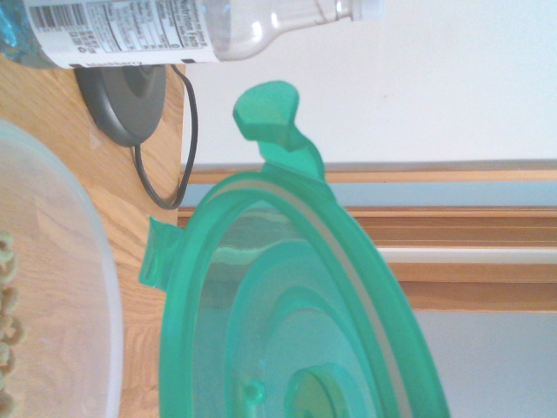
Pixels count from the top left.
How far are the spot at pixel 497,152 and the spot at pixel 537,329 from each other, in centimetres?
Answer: 79.4 centimetres
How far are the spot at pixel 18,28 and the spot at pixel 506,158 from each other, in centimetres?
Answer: 72.1 centimetres
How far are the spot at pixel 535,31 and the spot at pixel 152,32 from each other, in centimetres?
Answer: 50.6 centimetres
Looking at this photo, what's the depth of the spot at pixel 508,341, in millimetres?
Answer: 1394 millimetres
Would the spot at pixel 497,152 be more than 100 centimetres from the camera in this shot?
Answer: no
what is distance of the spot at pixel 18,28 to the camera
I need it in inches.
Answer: 10.0 inches
